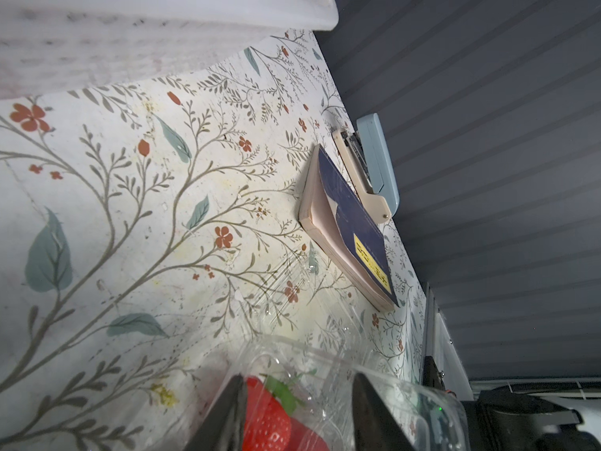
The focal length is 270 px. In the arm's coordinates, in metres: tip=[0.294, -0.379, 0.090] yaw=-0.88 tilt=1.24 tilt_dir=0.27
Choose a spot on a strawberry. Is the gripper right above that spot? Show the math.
Strawberry: at (267, 420)
Spot straight below the gripper: (187, 397)
Offset right in the picture ≈ 0.024 m
Offset up in the picture ≈ -0.010 m
Picture right, in the arm's axes = (cos(yaw), sin(yaw)) = (cos(-0.88), sin(-0.88)) = (0.637, -0.771)
Picture up, in the arm's axes = (-sin(yaw), cos(yaw)) = (0.771, 0.637)
Move = offset right × picture right + offset up × picture up = 0.024 × (0.637, -0.771) + (-0.010) × (0.771, 0.637) = (0.008, -0.025) m
Goal = tip + move = (0.294, -0.379) + (0.008, -0.025) = (0.302, -0.404) m
Length of the move = √(0.008² + (-0.025)²) = 0.026 m
Lined up (within 0.02 m)? 0.026 ≥ 0.02, so no
